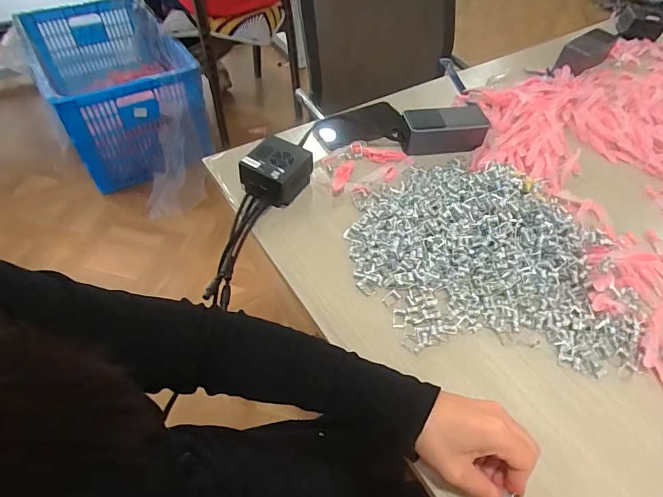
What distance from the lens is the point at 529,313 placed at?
471mm

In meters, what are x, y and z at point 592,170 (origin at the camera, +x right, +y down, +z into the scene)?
(0.397, -0.119, 0.624)

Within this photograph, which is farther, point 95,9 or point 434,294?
point 95,9

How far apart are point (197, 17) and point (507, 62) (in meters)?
0.996

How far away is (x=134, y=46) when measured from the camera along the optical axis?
1538mm

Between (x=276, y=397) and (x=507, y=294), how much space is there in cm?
28.8

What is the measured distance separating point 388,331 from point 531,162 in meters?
0.357

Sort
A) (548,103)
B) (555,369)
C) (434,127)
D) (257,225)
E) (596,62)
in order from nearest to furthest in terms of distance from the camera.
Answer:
1. (555,369)
2. (257,225)
3. (434,127)
4. (548,103)
5. (596,62)

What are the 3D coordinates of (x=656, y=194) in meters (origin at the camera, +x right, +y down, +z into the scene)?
(0.482, -0.081, 0.610)

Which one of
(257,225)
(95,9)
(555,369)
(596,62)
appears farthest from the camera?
(95,9)

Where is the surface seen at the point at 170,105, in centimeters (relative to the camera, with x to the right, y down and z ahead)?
(-52.4, -46.8, 134.1)

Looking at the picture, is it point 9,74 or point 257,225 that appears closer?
point 257,225

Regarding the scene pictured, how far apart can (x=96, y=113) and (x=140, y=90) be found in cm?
15.0

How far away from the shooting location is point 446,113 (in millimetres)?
618

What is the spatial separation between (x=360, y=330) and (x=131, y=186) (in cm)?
126.8

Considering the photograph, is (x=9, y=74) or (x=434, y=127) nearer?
(x=434, y=127)

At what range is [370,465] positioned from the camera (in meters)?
0.616

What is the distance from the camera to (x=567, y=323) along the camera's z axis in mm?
465

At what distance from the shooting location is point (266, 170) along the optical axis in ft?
1.714

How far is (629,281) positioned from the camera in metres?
0.495

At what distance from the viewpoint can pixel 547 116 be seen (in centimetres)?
67.4

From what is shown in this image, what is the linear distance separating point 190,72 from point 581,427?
4.473 ft

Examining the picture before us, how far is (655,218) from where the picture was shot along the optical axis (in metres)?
0.586
